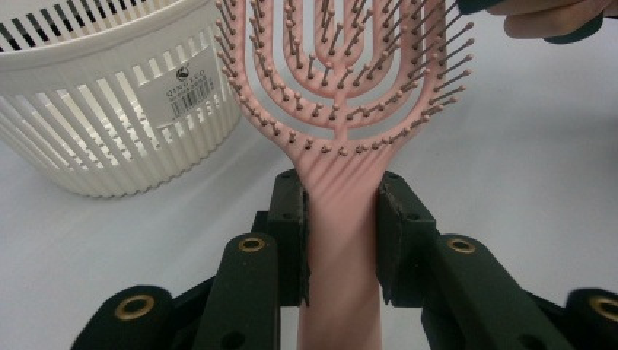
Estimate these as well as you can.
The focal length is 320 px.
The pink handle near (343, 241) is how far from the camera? 8.4 cm
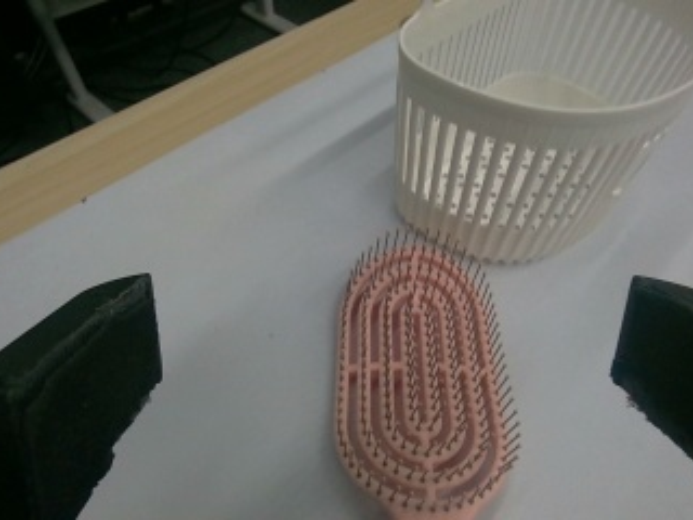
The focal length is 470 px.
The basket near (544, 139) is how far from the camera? 18.0 cm
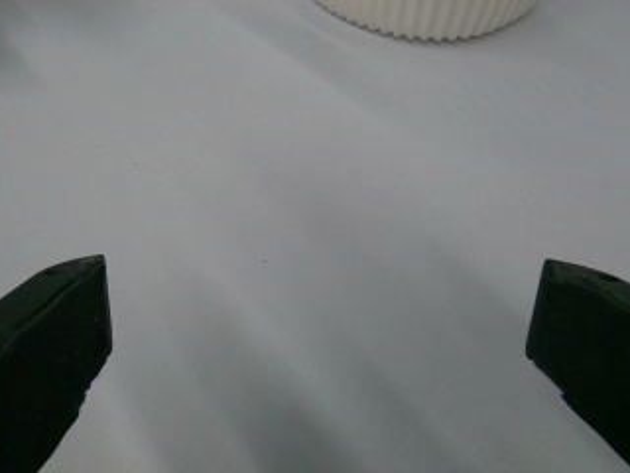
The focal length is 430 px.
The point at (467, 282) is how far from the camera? 15.8 cm
